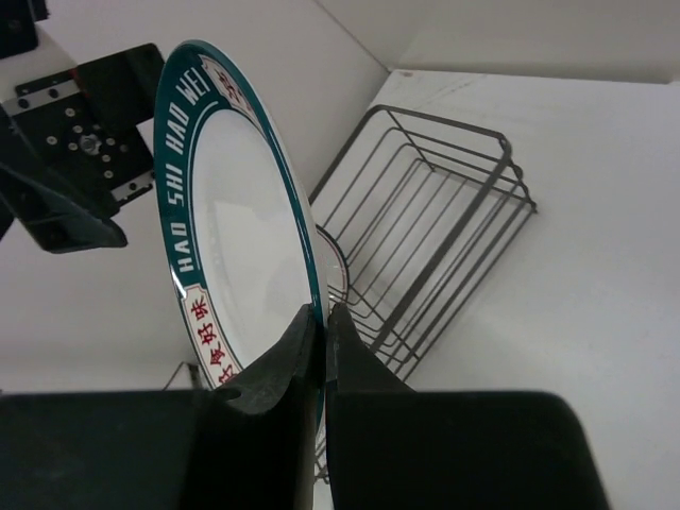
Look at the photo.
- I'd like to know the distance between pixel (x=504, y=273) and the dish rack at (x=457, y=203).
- approximately 12.1 cm
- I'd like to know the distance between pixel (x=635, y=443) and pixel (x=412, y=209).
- approximately 35.3 cm
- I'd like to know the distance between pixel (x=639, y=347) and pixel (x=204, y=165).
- approximately 32.8 cm
